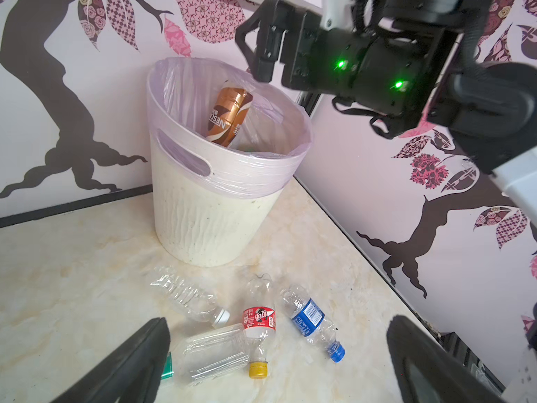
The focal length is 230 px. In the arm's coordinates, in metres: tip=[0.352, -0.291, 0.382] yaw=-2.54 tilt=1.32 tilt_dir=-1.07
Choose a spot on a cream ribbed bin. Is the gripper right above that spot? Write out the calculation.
Cream ribbed bin: pixel (209, 220)
Spot straight below the gripper: below the picture
Offset right in the picture: about -0.034 m
Offset up in the picture: about 0.220 m
Picture right, in the arm's axes = (cos(yaw), sin(yaw)) = (cos(-2.54), sin(-2.54)) = (-0.824, -0.566)
Picture up, in the arm's axes = (-sin(yaw), cos(yaw)) = (0.566, -0.824)
Move = offset right * picture right + offset up * picture up = -0.034 * (-0.824, -0.566) + 0.220 * (0.566, -0.824) = (0.153, -0.162) m
Goal = tip + move = (0.352, -0.291) + (0.153, -0.162) = (0.505, -0.453) m
Length of the move = sqrt(0.153^2 + (-0.162)^2) = 0.223 m
Lined up (within 0.02 m)? 0.223 >= 0.02, so no
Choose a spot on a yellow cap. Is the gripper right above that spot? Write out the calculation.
Yellow cap: pixel (258, 370)
Spot straight below the gripper: below the picture
Offset right in the picture: about 0.097 m
Offset up in the picture: about 0.068 m
Picture right, in the arm's axes = (cos(yaw), sin(yaw)) = (cos(-2.54), sin(-2.54)) = (-0.824, -0.566)
Picture up, in the arm's axes = (-sin(yaw), cos(yaw)) = (0.566, -0.824)
Move = offset right * picture right + offset up * picture up = 0.097 * (-0.824, -0.566) + 0.068 * (0.566, -0.824) = (-0.041, -0.111) m
Goal = tip + move = (0.352, -0.291) + (-0.041, -0.111) = (0.311, -0.402) m
Length of the move = sqrt((-0.041)^2 + (-0.111)^2) = 0.118 m
Lined up (within 0.02 m)? 0.118 >= 0.02, so no
